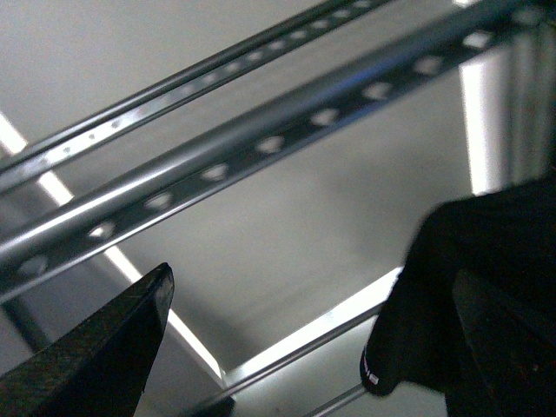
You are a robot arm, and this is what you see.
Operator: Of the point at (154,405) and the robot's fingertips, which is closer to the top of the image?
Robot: The robot's fingertips are closer to the top edge than the point at (154,405).
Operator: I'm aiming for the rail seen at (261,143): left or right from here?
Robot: The answer is left.
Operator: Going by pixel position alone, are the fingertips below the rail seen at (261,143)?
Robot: Yes.
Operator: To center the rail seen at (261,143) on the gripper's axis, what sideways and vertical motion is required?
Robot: Move 2.4 centimeters left and 3.4 centimeters down.
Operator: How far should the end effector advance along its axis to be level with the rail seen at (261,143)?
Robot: The rail seen at (261,143) is 21.9 centimeters ahead.
